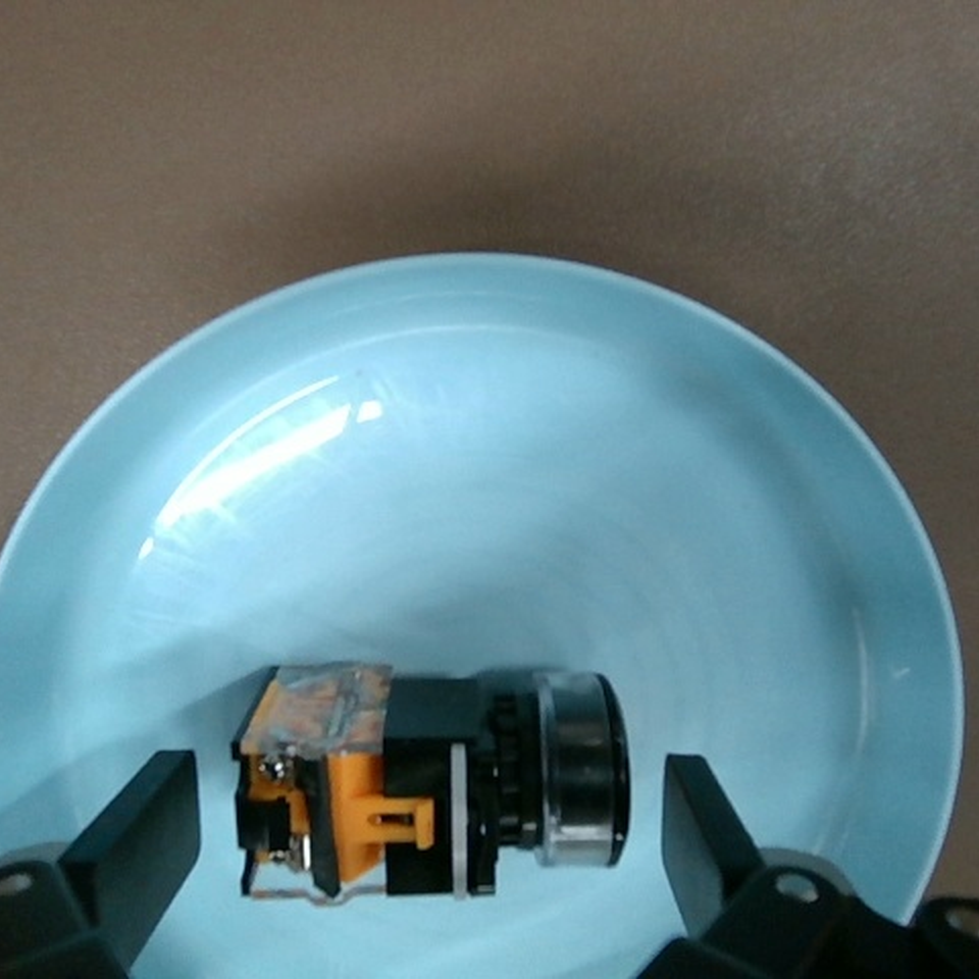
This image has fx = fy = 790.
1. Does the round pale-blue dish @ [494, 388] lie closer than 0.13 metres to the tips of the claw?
Yep.
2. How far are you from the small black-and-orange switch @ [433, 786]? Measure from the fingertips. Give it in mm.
Approx. 38 millimetres.
